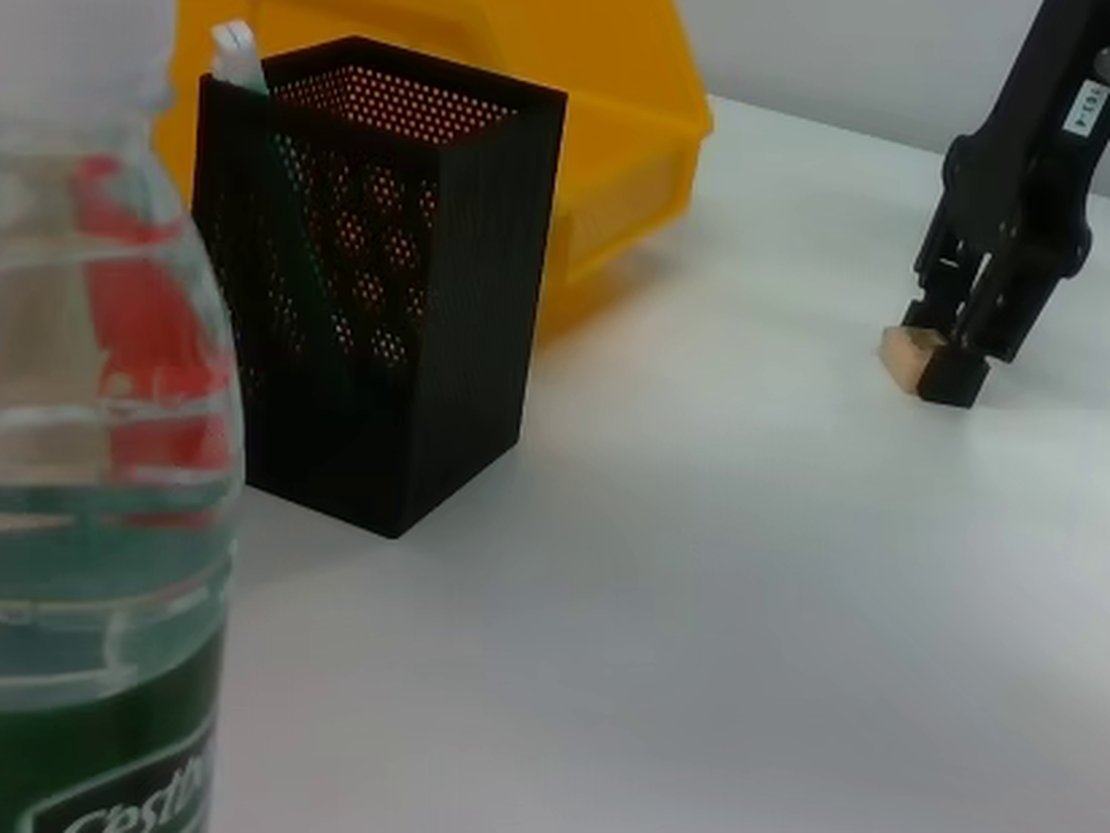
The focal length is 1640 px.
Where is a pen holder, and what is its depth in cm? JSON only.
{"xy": [370, 195], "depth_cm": 40.4}
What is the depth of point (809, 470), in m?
0.503
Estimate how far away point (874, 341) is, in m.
0.613
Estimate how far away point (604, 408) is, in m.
0.523
